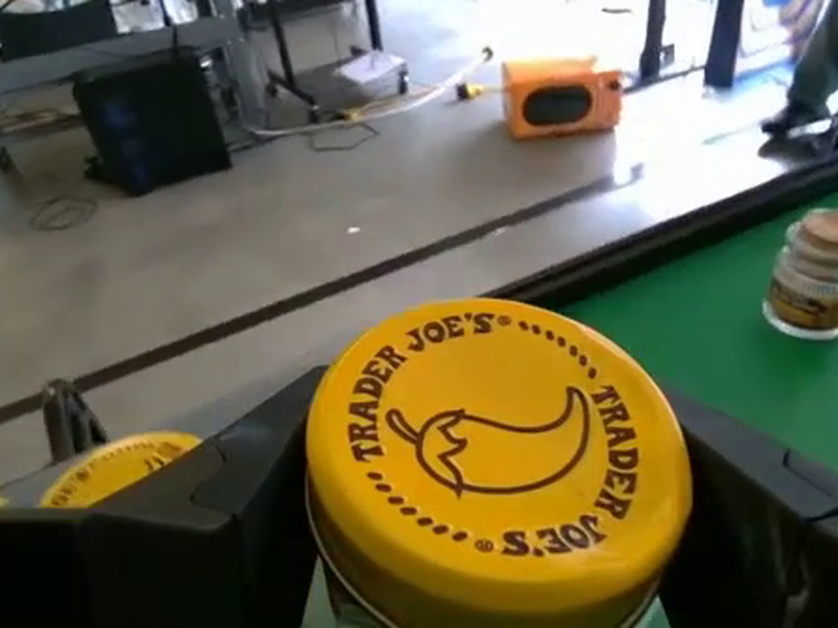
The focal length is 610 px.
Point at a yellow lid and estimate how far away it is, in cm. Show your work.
Pixel: (498, 457)
Edge pixels: (318, 389), (681, 528)
Size in pixels = √((681 − 318)² + (528 − 389)²) = 389 px
Real size ≈ 4.6 cm
Distance = focal length × real size ÷ size in pixels = 610 × 4.6 ÷ 389 = 7.2 cm
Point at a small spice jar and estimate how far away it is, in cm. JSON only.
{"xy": [827, 254], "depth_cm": 29.1}
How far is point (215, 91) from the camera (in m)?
2.70
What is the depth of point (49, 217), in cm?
236.0
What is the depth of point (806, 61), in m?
2.27
